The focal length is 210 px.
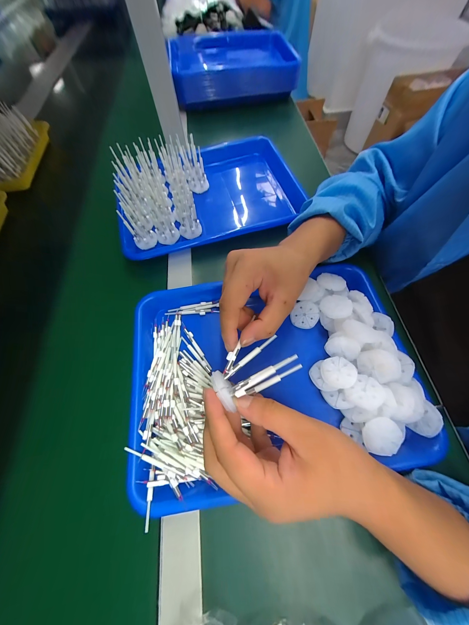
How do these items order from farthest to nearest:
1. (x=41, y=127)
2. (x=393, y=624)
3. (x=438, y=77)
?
1. (x=438, y=77)
2. (x=41, y=127)
3. (x=393, y=624)

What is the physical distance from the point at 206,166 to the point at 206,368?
421 millimetres

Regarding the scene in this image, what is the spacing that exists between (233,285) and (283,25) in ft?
6.075

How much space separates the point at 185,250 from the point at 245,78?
0.506 metres

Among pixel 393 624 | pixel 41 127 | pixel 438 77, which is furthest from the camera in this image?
pixel 438 77

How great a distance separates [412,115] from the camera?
3.783ft

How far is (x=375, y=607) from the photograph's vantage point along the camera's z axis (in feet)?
0.617

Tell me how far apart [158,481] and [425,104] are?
76.27 inches

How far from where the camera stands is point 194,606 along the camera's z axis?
0.619 feet

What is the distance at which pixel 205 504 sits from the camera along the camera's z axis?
19.9 centimetres

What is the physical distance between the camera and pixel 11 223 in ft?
1.647

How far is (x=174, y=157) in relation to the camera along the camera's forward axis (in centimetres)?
37.8

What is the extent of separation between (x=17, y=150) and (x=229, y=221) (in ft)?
1.627

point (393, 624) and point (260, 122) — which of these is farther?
point (260, 122)

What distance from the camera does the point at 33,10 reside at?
3.670 ft

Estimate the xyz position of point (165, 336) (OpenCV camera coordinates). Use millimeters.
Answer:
(-97, 33, 292)

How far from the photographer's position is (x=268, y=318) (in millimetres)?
200

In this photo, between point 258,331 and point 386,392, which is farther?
point 386,392

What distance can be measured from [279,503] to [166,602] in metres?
0.183

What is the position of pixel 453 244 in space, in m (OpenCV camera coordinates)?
(0.217, -0.068, 0.206)

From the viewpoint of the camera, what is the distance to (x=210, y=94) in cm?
53.3

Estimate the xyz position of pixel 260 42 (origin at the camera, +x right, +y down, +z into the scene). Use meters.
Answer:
(0.080, -0.844, 0.650)

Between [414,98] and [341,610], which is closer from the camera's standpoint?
[341,610]
